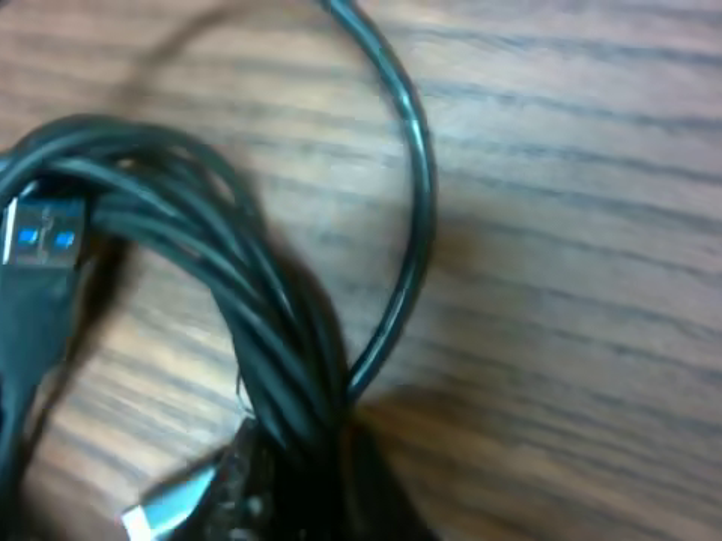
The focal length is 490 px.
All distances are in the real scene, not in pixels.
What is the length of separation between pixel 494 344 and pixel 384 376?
0.076 ft

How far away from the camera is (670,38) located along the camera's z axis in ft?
0.312

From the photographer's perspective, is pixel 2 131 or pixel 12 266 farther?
pixel 2 131

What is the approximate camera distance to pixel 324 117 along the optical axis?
4.10 inches

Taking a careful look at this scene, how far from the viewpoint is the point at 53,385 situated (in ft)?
0.374

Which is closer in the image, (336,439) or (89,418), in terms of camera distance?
(336,439)

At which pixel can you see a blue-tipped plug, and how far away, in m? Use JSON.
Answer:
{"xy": [39, 247], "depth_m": 0.094}

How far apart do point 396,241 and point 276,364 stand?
3.5 cm

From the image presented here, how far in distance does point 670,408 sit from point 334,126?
0.086 metres

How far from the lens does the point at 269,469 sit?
74mm

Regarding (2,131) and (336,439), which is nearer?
(336,439)

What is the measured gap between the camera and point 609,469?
98 millimetres

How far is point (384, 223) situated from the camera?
0.337 ft

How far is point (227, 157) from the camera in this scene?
0.107m

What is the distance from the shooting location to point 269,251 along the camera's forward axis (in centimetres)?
9.9

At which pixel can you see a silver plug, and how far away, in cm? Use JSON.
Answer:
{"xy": [170, 516], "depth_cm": 10.7}

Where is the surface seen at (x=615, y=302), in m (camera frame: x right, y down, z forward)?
(0.049, 0.006, 0.097)

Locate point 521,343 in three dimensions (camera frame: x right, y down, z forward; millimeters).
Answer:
(32, 15, 100)

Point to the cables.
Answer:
(226,286)

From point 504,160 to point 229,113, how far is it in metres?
0.060
